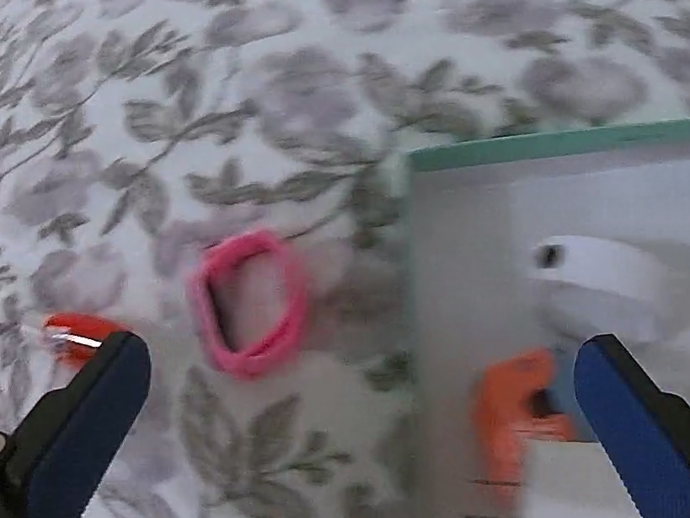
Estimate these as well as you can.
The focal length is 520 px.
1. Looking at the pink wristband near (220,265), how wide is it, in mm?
49 millimetres
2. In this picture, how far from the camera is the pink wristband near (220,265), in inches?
8.9 inches
